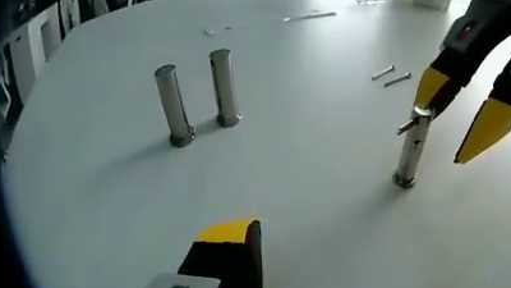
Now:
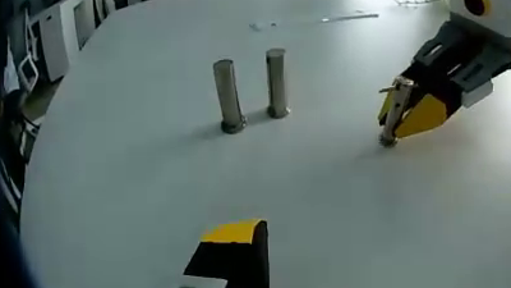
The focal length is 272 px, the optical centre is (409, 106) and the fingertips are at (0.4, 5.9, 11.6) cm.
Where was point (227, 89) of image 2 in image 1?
[170, 97]
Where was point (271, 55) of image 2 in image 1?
[215, 58]
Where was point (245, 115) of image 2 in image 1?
[194, 126]
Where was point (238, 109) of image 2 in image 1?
[184, 119]
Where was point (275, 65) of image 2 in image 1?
[220, 69]
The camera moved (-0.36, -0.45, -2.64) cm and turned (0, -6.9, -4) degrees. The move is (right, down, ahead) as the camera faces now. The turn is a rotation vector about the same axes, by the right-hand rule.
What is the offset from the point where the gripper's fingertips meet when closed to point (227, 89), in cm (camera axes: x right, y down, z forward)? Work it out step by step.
In image 1: (170, 97)
Lens distortion: too large to triangulate
Estimated depth ≈ 19.3 cm
Right of the camera ≈ -15.5 cm
Down from the camera ≈ -1.5 cm
From the fingertips = (right, down, depth) − fingertips = (-15.5, -1.5, 19.3) − (0.4, 5.9, 11.6) = (-15.9, -7.4, 7.7) cm
Between the fingers? no
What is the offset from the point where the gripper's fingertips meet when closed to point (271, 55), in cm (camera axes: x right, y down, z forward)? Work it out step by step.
In image 1: (215, 58)
Lens distortion: too large to triangulate
Estimated depth ≈ 21.3 cm
Right of the camera ≈ -12.1 cm
Down from the camera ≈ -4.5 cm
From the fingertips = (right, down, depth) − fingertips = (-12.1, -4.5, 21.3) − (0.4, 5.9, 11.6) = (-12.5, -10.4, 9.7) cm
Between the fingers? no
